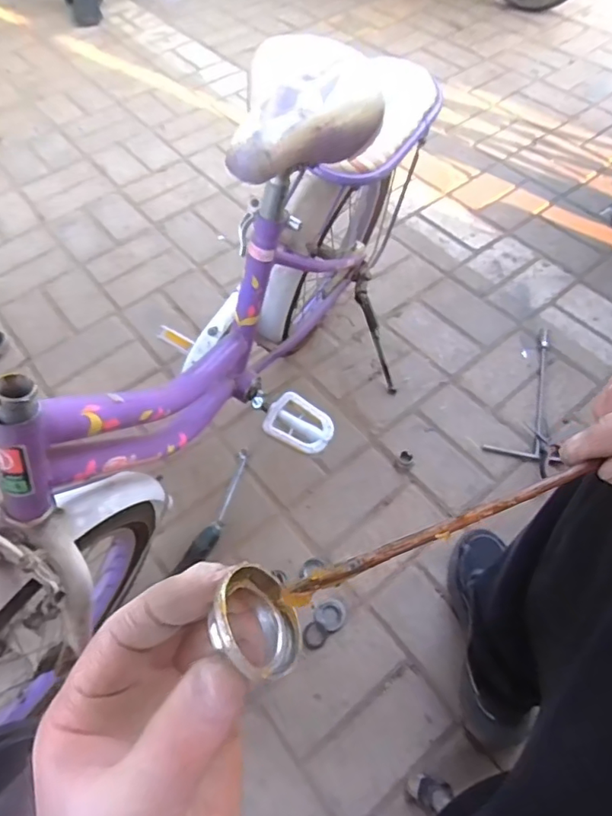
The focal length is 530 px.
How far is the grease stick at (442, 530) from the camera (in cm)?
20.6
